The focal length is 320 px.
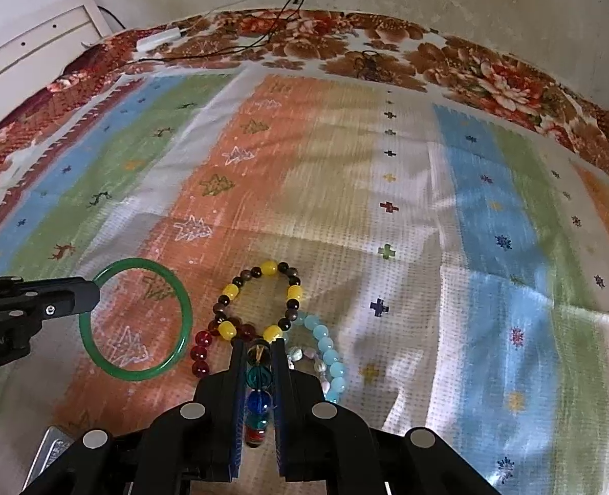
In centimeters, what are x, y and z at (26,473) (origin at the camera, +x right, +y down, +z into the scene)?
(-21.7, 17.9, 12.4)

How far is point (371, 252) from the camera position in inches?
11.24

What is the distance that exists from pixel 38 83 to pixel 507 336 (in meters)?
1.240

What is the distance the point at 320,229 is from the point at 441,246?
122 millimetres

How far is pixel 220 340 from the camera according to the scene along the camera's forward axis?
0.232 m

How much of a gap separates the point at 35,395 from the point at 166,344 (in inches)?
5.39

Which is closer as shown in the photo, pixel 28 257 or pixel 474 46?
pixel 28 257

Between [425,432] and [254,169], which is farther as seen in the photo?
[254,169]

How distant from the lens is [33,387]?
0.176 meters

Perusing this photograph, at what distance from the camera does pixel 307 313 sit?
250 millimetres

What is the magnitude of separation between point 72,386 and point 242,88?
1.722 ft

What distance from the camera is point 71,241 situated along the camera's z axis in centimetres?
28.3

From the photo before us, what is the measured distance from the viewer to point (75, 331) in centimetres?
21.8

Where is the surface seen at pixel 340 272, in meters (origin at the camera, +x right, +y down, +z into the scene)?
(0.031, 0.021, 0.272)

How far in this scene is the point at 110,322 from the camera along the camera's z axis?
9.03 inches

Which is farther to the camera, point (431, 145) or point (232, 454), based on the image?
point (431, 145)

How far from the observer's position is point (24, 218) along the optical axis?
31.0 cm
